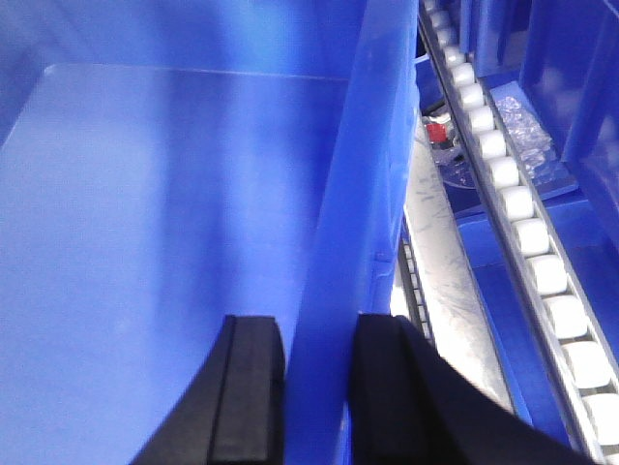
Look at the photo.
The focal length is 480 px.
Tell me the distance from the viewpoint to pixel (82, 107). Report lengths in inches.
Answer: Approx. 14.4 inches
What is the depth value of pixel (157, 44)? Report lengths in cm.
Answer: Approx. 36.9 centimeters
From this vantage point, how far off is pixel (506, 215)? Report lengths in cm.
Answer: Approx. 39.8 centimeters
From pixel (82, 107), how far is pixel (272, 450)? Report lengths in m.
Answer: Approx. 0.356 meters
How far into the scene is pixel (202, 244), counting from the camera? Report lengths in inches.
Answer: Approx. 12.0 inches
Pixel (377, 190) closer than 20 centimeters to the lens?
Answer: Yep
